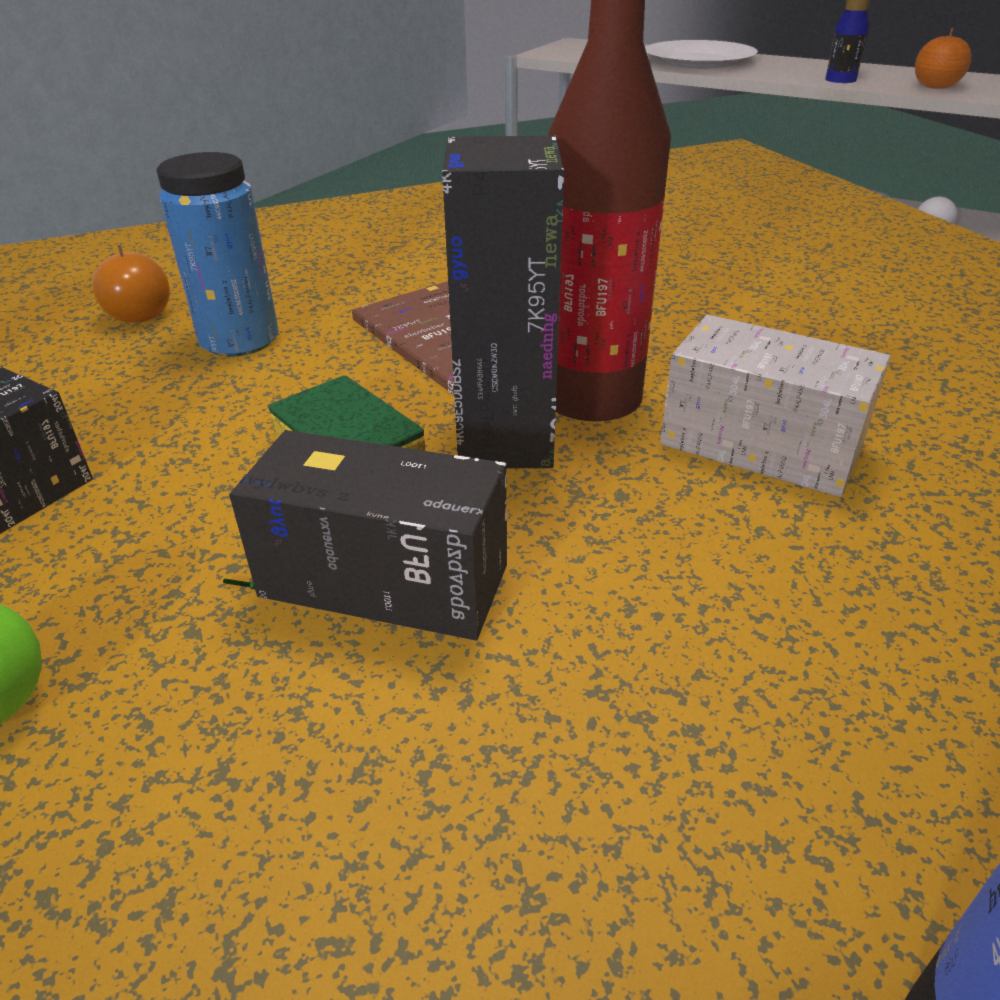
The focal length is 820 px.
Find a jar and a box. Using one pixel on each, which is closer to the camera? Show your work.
Jar: at (218, 251), depth ~ 61.7 cm
Box: at (504, 294), depth ~ 47.1 cm
Comparison: 47.1 < 61.7
Closer: box
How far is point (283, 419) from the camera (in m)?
0.55
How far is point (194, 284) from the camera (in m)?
0.64
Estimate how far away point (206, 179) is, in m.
0.59
